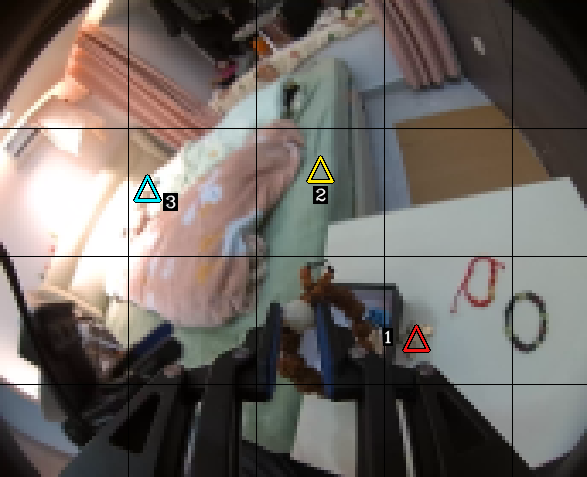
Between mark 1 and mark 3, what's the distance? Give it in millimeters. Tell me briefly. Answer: I'd say 1631 mm.
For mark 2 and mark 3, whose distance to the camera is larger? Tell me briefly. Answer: mark 3
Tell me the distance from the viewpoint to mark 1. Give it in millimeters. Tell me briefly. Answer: Estimated at 212 mm.
